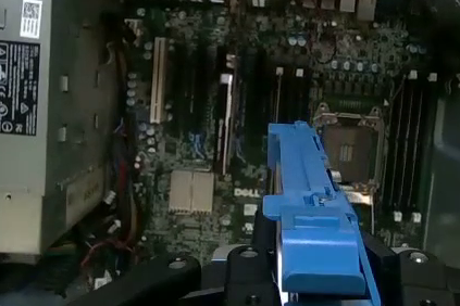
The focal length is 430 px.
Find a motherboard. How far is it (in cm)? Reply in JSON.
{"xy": [236, 66], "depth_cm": 37.3}
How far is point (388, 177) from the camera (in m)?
0.451
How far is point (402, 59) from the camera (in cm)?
44.1
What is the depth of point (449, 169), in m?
0.415
